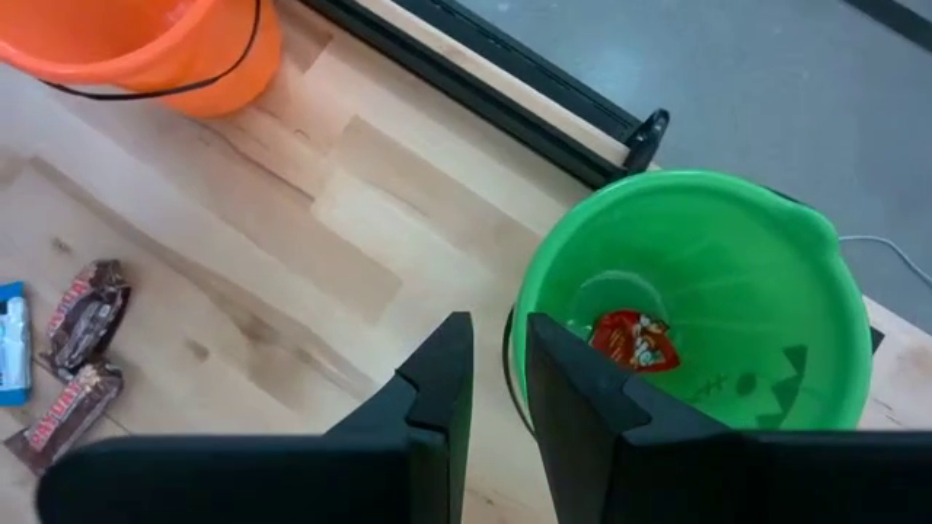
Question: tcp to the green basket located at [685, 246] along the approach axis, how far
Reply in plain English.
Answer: Roughly 19.1cm ahead of the tips.

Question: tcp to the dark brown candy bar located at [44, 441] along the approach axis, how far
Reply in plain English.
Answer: Roughly 18.2cm ahead of the tips.

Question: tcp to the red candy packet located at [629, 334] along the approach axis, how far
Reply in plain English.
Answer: Roughly 18.8cm ahead of the tips.

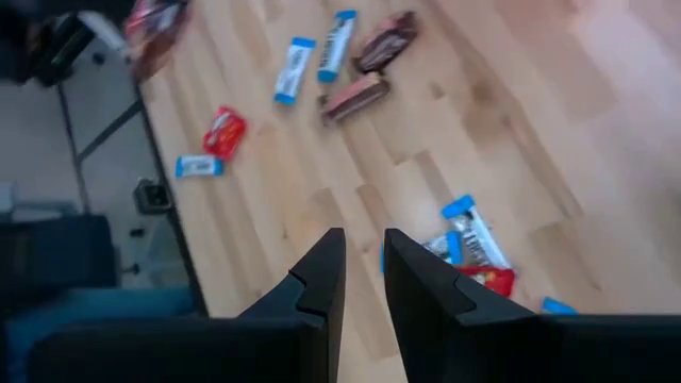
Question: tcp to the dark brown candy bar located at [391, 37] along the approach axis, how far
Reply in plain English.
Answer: Roughly 34.7cm ahead of the tips.

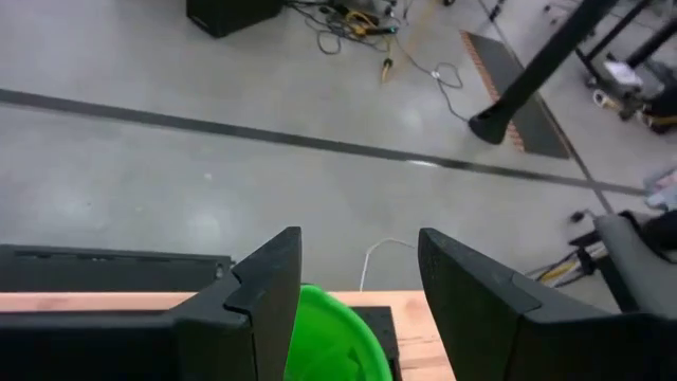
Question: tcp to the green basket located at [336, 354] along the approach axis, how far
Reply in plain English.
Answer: Roughly 15.7cm ahead of the tips.

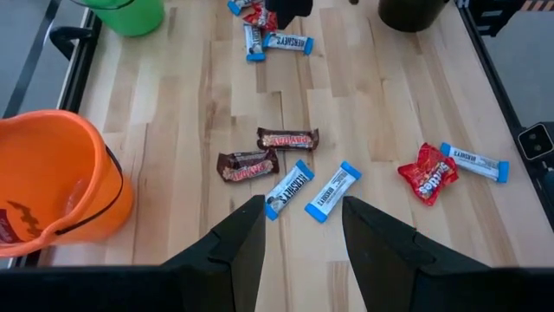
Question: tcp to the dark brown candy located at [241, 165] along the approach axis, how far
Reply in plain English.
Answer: Roughly 29.4cm ahead of the tips.

